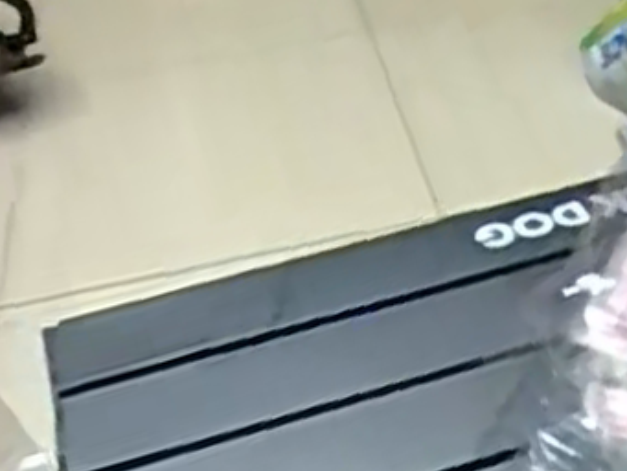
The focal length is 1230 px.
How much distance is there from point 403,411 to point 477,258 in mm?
110

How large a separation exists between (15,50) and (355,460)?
1524 mm

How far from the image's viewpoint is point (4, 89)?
6.158 ft

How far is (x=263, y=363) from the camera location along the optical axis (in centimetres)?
60.0

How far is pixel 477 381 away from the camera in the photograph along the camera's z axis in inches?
22.05

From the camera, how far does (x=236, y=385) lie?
1.937ft

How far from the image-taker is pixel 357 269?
2.087 feet

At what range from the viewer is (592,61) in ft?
5.039

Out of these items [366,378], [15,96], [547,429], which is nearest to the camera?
[547,429]

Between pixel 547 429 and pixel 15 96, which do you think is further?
pixel 15 96

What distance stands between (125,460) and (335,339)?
4.46 inches

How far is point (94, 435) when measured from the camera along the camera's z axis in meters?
0.578

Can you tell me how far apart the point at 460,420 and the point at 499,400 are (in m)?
0.019

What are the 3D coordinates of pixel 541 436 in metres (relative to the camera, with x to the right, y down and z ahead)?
(0.096, 0.085, 0.519)

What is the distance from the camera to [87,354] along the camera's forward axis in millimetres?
623

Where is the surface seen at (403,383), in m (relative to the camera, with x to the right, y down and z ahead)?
(0.042, 0.068, 0.573)

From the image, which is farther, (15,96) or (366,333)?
(15,96)

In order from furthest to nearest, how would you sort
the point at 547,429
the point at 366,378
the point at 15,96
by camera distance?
1. the point at 15,96
2. the point at 366,378
3. the point at 547,429

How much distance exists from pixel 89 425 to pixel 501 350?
0.192 metres

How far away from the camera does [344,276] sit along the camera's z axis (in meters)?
0.632

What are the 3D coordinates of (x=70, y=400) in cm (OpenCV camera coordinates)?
(-11.1, 7.5, 58.9)

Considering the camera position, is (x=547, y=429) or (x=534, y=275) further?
(x=534, y=275)

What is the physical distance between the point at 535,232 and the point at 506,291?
0.055 metres
